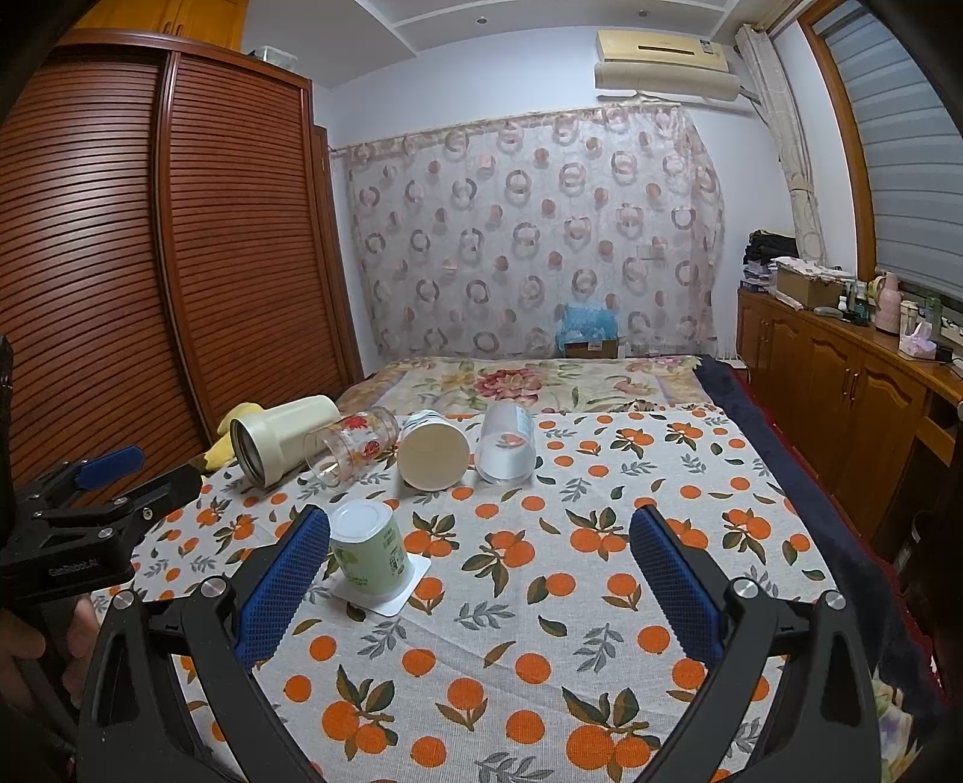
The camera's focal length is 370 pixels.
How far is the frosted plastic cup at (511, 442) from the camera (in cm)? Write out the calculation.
True span ≈ 5.1 cm
Opposite edges: (478, 442), (533, 442)
Span in pixels = 533 − 478 = 55 px
Depth = focal length × true span / span in pixels = 370 × 5.1 / 55 = 34.3 cm
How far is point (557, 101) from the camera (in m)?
1.62
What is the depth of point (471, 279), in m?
2.20
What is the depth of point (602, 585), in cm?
22.8
